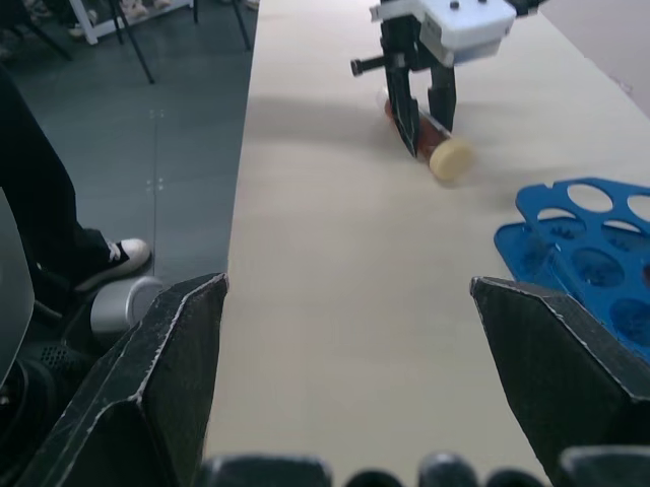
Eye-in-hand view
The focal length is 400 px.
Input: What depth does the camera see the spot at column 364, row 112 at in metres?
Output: Approximately 0.383 m.
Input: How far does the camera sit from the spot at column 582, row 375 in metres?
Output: Approximately 0.064 m.
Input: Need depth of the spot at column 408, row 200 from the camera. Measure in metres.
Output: Approximately 0.312 m.
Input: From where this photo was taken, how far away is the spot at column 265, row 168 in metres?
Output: Approximately 0.334 m.
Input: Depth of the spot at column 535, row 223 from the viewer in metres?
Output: Approximately 0.242 m.
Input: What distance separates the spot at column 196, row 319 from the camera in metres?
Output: Approximately 0.077 m.
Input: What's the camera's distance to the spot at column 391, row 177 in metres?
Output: Approximately 0.328 m.
